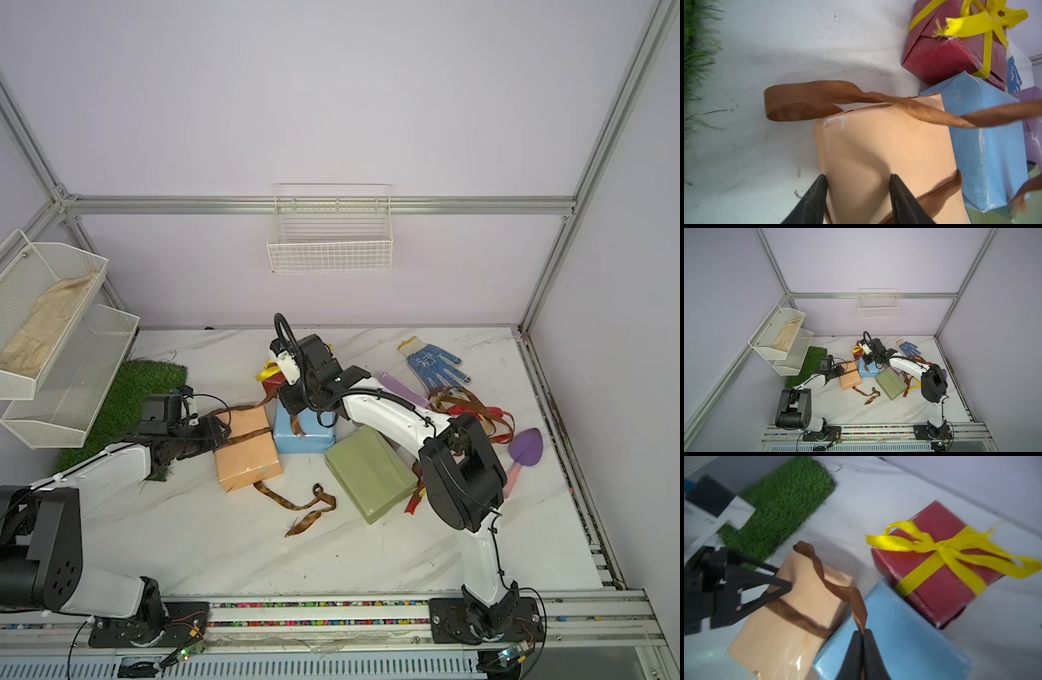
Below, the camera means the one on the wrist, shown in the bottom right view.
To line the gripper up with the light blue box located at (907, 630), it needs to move 5.4 cm right.
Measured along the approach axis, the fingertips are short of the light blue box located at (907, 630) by 3.8 cm.
